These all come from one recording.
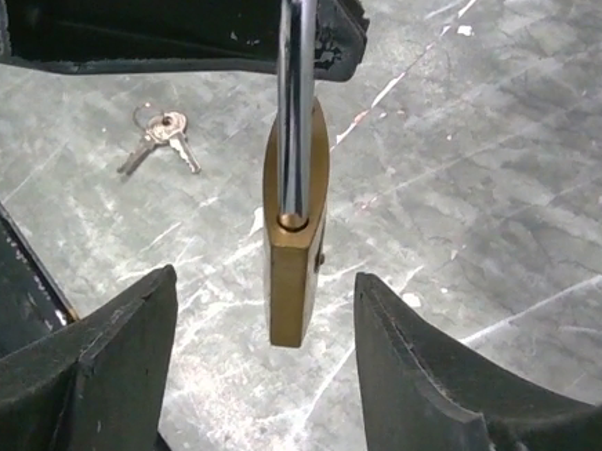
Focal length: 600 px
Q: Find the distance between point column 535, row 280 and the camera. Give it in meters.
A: 0.263
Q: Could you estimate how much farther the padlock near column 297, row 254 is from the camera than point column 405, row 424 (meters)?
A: 0.054
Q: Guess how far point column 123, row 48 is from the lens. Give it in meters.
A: 0.131
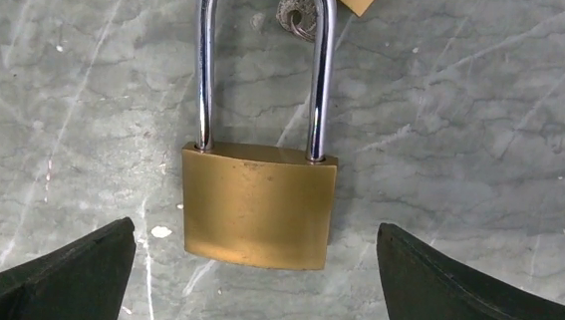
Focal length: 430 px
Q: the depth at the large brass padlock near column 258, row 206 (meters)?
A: 0.158
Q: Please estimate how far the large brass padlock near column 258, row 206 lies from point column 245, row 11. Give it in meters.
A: 0.070
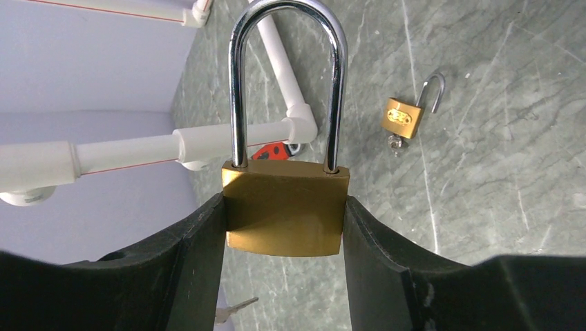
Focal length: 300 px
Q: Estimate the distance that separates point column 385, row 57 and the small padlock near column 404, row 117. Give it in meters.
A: 0.070
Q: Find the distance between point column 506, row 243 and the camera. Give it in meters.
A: 0.245
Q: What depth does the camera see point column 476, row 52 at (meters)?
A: 0.244
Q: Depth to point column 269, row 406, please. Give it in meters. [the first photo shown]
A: 0.284
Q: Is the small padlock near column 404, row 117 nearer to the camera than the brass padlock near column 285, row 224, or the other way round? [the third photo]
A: brass padlock
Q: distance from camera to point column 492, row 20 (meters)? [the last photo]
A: 0.233
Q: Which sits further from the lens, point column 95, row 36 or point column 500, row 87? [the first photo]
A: point column 500, row 87
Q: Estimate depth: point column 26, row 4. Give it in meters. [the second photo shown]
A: 0.155
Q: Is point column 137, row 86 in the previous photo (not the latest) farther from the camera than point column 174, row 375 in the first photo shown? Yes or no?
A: no
